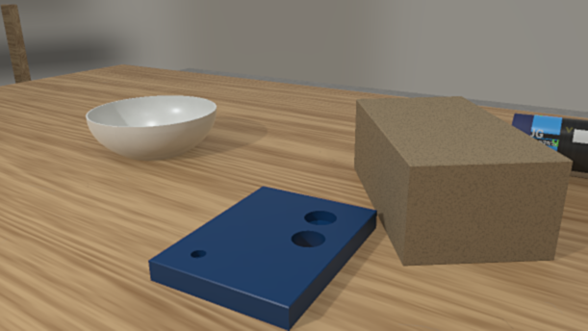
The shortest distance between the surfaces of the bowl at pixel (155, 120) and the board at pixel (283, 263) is 11.0 centimeters.
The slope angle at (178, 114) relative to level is 60°.
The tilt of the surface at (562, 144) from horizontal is 70°.
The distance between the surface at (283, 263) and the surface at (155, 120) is 31.4 centimeters.
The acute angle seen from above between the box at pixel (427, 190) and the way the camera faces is 4°.
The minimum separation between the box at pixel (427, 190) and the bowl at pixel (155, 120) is 13.5 centimeters.
